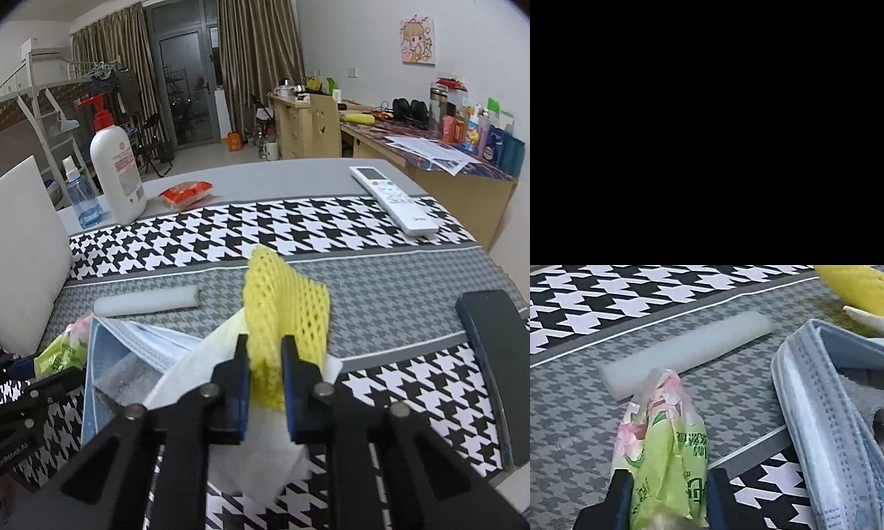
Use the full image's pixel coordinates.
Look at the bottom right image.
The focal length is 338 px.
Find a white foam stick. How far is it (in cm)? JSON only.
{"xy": [688, 353], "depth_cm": 18.3}
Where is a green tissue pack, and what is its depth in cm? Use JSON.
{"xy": [666, 449], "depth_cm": 10.9}
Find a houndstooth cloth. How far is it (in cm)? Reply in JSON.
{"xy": [666, 274], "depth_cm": 25.8}
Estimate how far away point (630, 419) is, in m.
0.129
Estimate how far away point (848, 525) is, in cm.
10.4
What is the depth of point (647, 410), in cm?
12.4
